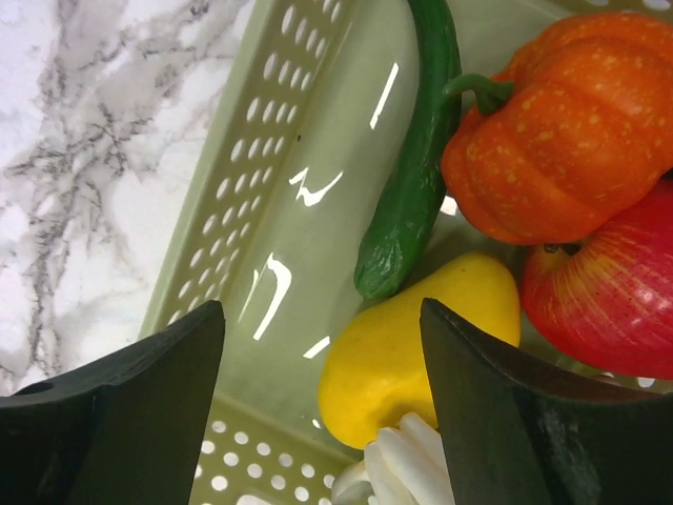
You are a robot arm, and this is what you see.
[request] Which sits further from the lens, point (x=241, y=387) or point (x=636, y=370)?
[reply] The farther one is point (x=241, y=387).
[request] Can you estimate how far point (x=2, y=290) is from point (x=241, y=387)?
[reply] I'd say 6.5 inches.
[request] Identify the one closer to the camera: point (x=523, y=220) or point (x=223, y=302).
[reply] The nearer one is point (x=523, y=220).
[request] In the actual world, point (x=281, y=182) is how far from point (x=223, y=302)?
[reply] My estimate is 2.9 inches.
[request] Tell me the distance from the camera to point (x=478, y=62).
[reply] About 7.2 inches from the camera.
[request] Is point (x=2, y=290) further back in the scene than point (x=281, y=182)? Return a boolean.
[reply] true
[request] how far point (x=636, y=370) from point (x=478, y=62)
[reply] That's roughly 5.5 inches.
